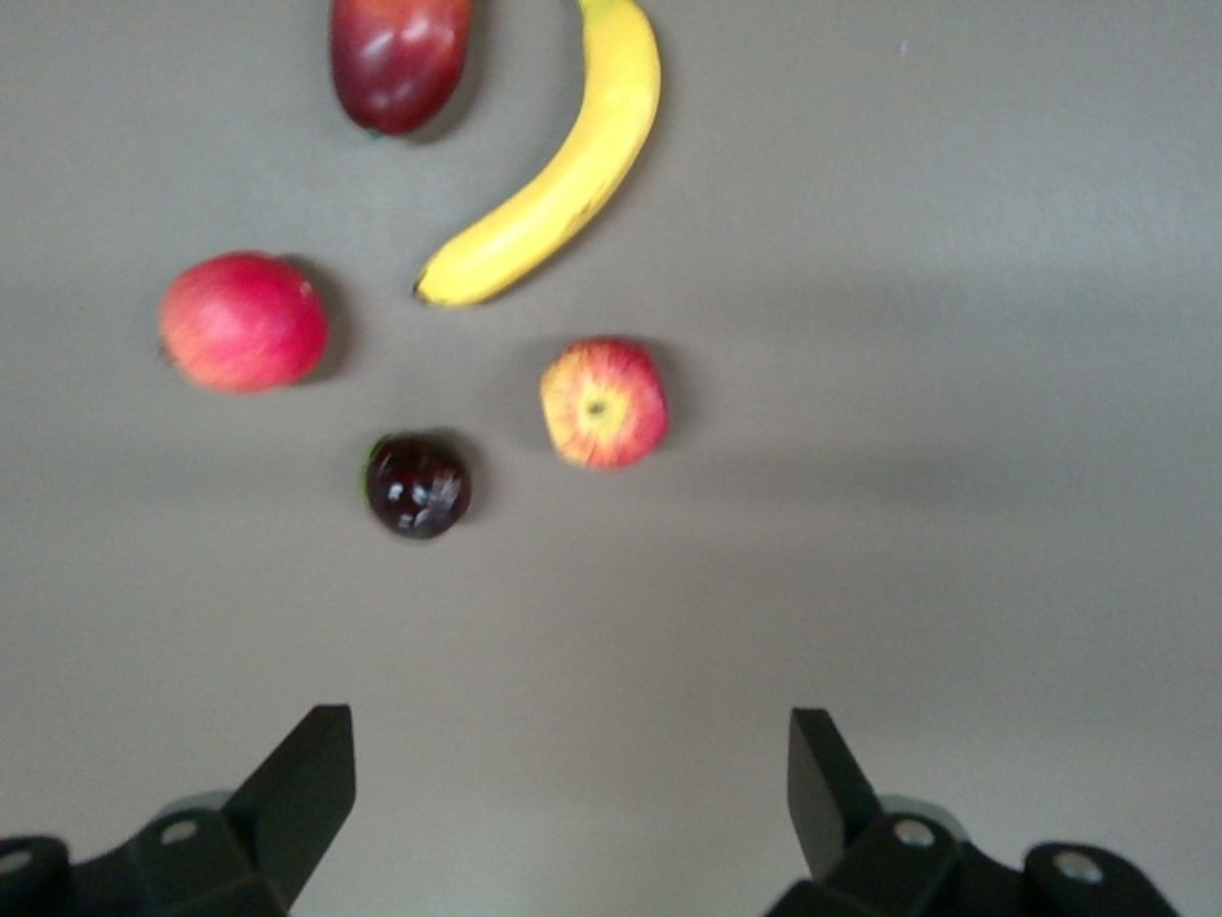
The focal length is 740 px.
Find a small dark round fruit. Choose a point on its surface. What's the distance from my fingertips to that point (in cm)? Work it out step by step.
Where the fingertips would meet: at (570, 746), depth: about 16.4 cm
Small dark round fruit: at (417, 482), depth: about 40.5 cm
Ahead = object depth - fingertip depth = 40.5 - 16.4 = 24.1 cm
Right of the fingertips: about -9.9 cm
Down from the fingertips: about -5.4 cm
Distance = sqrt(ahead^2 + right^2 + down^2) = sqrt(24.1^2 + (-9.9)^2 + (-5.4)^2) = 26.6 cm
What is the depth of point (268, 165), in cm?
41.0
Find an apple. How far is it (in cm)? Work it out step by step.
Location: (600, 392)
Opposite edges: (593, 340), (614, 466)
Apparent span = sqrt((614 - 593)^2 + (466 - 340)^2) = 128 px
Physical span: about 6.6 cm
Depth = focal length * physical span / apparent span = 740 * 6.6 / 128 = 38.2 cm
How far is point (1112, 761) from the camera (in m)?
0.488
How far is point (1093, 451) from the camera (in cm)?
43.3
